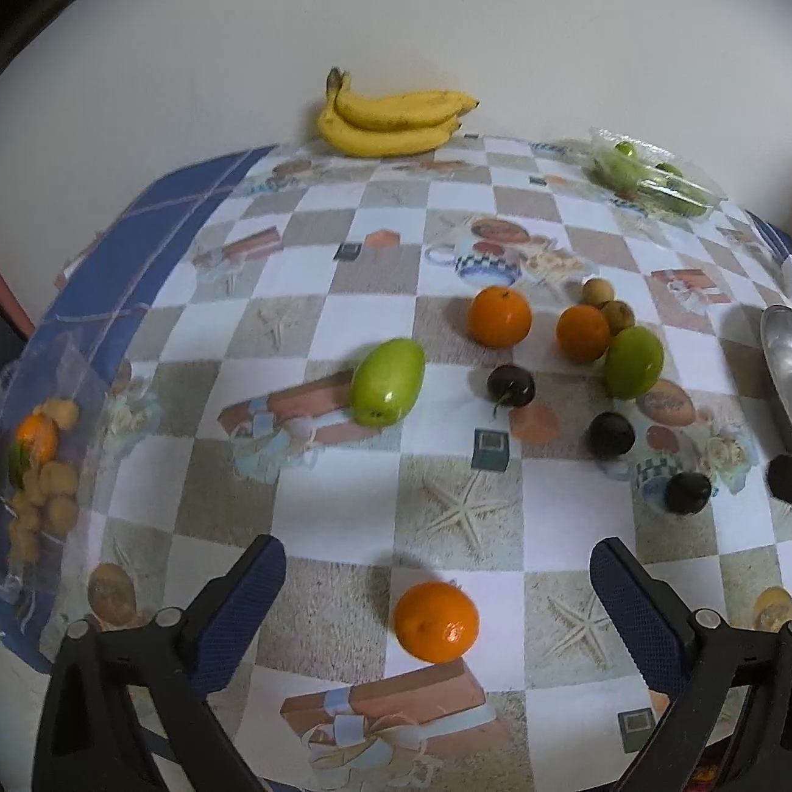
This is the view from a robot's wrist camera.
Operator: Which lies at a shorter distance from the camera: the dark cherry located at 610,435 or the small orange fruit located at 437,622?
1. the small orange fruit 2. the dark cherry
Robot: 1. the small orange fruit
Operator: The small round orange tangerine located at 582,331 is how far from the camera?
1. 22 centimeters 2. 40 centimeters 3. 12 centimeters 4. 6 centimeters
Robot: 1. 22 centimeters
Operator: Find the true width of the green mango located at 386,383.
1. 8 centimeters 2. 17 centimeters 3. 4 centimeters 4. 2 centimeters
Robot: 3. 4 centimeters
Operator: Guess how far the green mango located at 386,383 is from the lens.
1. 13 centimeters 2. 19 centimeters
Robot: 2. 19 centimeters
